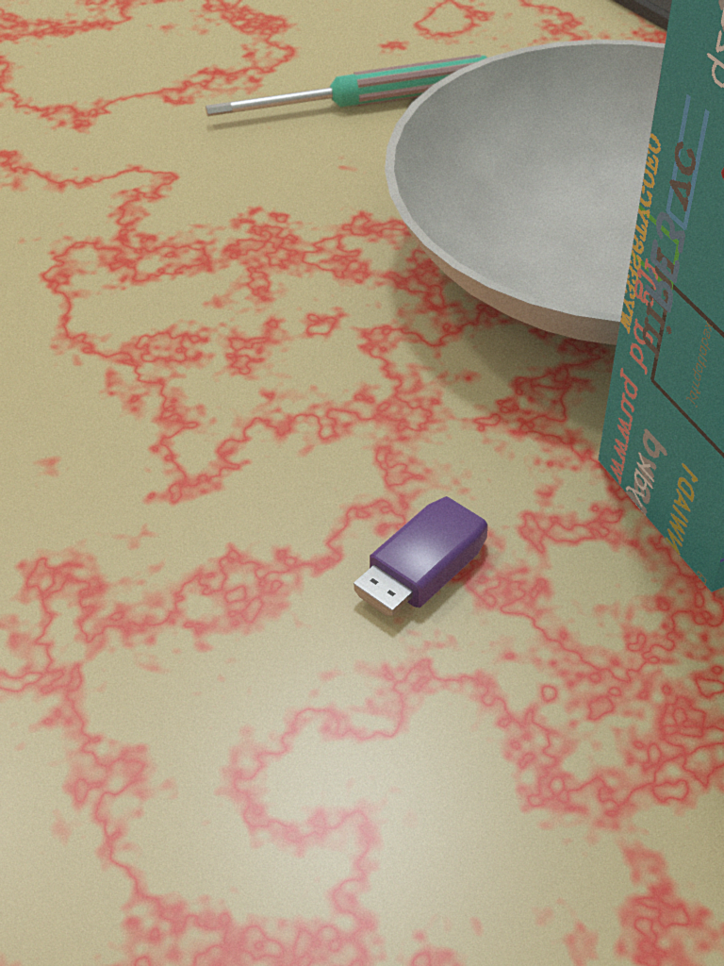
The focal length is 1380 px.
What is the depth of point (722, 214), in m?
0.317
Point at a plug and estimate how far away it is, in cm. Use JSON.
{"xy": [421, 557], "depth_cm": 37.8}
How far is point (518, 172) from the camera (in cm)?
50.6
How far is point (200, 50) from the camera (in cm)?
58.4
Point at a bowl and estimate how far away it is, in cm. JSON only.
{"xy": [533, 178], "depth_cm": 50.6}
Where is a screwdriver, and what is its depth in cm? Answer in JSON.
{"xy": [362, 87], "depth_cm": 54.4}
